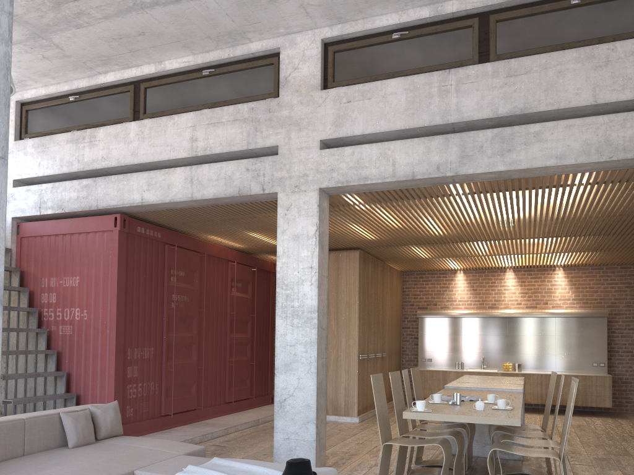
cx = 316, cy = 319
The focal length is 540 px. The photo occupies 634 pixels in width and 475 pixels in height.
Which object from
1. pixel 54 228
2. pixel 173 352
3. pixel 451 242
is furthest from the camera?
pixel 451 242

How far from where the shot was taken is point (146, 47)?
676 cm

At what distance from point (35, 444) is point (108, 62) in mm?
5034

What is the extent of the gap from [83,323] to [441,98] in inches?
215

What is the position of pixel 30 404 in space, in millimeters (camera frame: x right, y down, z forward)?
(-4061, 1215, 7699)

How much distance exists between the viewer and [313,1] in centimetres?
579

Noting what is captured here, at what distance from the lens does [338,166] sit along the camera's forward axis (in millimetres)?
6133

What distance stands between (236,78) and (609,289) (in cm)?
952

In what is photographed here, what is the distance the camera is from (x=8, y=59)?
1.35m

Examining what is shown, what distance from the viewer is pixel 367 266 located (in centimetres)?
1068

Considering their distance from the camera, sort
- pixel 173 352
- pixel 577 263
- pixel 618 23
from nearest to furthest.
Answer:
1. pixel 618 23
2. pixel 173 352
3. pixel 577 263

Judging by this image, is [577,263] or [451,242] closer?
[451,242]

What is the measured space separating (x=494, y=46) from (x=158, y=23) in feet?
12.3

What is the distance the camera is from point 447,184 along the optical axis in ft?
19.6

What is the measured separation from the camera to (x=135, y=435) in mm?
7690

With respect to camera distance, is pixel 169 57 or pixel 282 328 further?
pixel 169 57

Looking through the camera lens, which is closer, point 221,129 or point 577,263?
point 221,129

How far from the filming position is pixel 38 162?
782cm

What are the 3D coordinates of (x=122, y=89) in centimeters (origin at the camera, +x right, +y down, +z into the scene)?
(-265, -313, 740)

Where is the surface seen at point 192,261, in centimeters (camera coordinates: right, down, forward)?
(-205, -96, 897)

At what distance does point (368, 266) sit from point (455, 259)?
2078 millimetres

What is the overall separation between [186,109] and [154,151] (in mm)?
678

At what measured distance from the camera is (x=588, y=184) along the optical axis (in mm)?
5913
